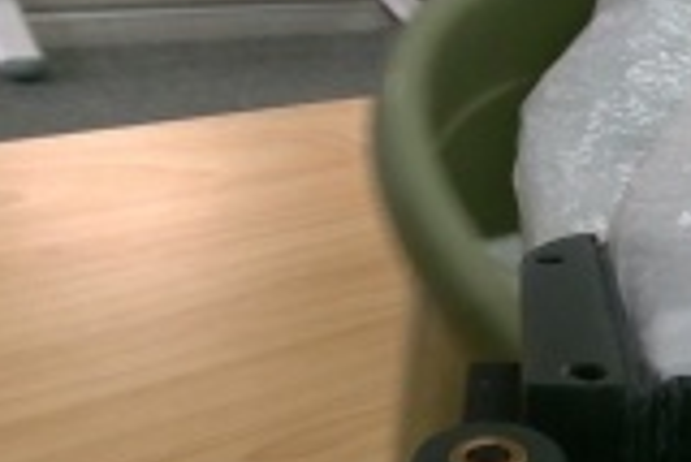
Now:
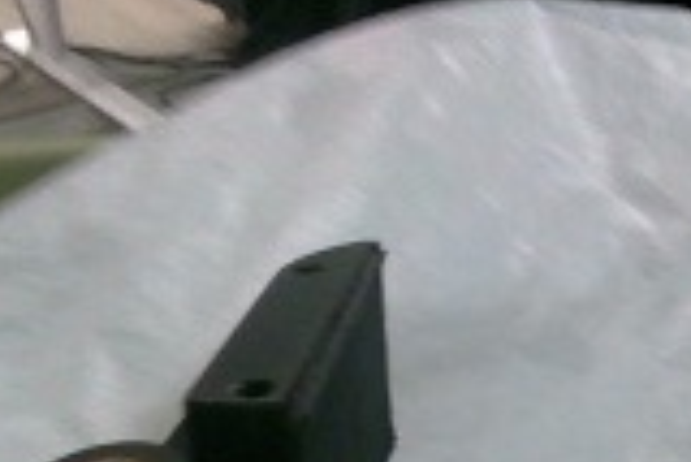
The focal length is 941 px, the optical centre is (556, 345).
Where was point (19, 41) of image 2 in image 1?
out of view
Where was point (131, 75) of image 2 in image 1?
out of view
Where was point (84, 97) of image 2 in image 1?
out of view
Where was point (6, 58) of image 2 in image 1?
out of view
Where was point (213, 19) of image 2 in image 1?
out of view
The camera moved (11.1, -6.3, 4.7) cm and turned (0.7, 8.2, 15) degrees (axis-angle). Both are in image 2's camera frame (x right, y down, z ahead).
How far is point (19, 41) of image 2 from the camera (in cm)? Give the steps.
In image 1: out of view, so can't triangulate
Depth ≈ 191.2 cm
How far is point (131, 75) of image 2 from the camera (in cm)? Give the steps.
In image 1: out of view, so can't triangulate
Depth ≈ 193.4 cm
